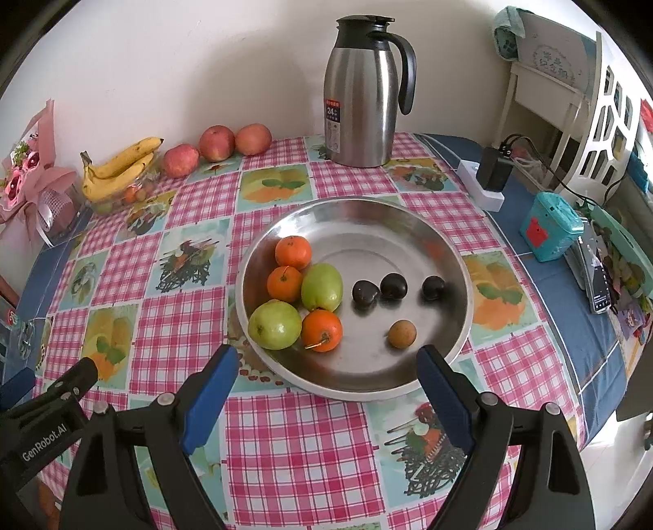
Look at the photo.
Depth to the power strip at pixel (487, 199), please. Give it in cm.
Roughly 32.9 centimeters
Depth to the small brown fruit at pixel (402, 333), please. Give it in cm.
Roughly 21.5 centimeters
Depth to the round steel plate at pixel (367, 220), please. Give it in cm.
Roughly 30.8 centimeters
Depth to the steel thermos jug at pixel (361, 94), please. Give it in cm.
Roughly 30.5 centimeters
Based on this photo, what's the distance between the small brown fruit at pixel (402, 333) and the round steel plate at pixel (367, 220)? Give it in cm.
Roughly 15.6 centimeters
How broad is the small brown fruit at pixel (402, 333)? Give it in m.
Roughly 0.029 meters
